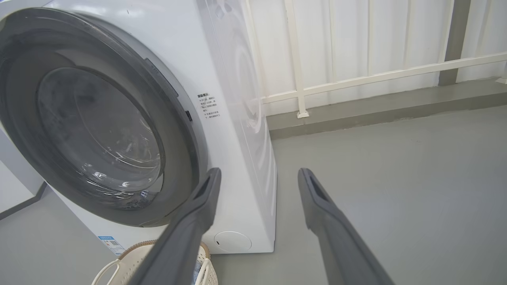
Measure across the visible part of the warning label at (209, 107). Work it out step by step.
True span ≈ 4.3 cm
Opposite edges: (205, 93), (212, 118)
Span in the image = √((212 − 205)² + (118 − 93)²) = 26 px
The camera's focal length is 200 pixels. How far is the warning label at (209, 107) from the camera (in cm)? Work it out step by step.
Distance = focal length × true span ÷ span in the image = 200 × 4.3 ÷ 26 = 33.1 cm
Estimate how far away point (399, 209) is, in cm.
54.5
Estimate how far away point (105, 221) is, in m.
0.512
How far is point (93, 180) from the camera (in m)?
0.435
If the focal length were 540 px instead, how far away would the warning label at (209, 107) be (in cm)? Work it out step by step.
Distance = focal length × true span ÷ span in the image = 540 × 4.3 ÷ 26 = 89.3 cm
